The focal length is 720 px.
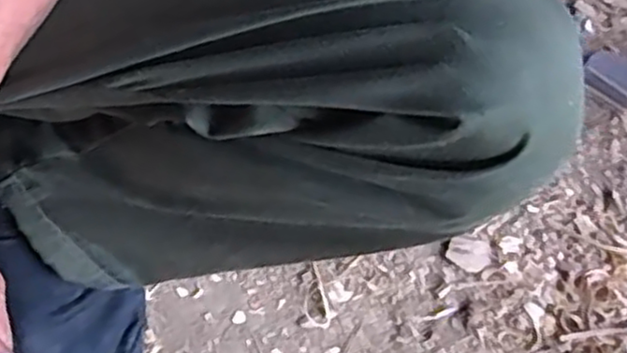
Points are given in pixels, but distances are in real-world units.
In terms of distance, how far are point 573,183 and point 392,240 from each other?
1.042 feet

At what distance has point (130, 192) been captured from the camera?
39.5 cm

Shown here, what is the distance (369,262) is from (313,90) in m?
0.31

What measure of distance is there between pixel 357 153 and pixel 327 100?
0.090ft

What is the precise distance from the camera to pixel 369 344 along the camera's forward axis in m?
0.56

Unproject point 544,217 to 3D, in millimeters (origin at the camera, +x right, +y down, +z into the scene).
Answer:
(185, 31, 607)

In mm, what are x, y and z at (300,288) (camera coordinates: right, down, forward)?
(-12, 86, 572)

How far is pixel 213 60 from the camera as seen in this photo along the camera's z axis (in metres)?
0.32

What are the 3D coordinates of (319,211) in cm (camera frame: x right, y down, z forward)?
(0.2, 1.6, 35.2)

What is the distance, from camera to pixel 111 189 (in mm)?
407

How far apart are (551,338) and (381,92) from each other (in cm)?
36.4

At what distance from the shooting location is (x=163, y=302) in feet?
1.83

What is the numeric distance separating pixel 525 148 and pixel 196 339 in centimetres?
34.6

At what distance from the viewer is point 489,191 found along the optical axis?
0.30 meters

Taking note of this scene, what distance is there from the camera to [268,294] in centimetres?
56.7

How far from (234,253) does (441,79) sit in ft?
0.62

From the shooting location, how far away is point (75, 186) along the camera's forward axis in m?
0.43

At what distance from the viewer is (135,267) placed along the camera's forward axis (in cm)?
47.0
